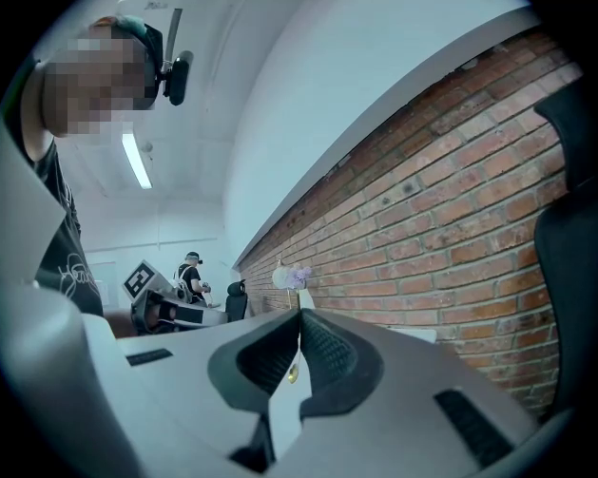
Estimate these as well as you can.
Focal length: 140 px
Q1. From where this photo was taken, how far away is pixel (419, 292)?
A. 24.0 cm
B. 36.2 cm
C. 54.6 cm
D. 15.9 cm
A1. B.

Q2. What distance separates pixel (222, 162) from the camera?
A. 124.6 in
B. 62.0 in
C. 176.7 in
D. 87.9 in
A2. D.

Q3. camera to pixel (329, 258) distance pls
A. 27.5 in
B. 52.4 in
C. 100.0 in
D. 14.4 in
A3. A.

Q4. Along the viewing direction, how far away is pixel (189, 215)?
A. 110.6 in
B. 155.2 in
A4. A.

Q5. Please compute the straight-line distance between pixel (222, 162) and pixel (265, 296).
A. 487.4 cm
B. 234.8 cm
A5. B.

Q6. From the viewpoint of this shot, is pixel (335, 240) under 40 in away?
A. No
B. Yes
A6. B.

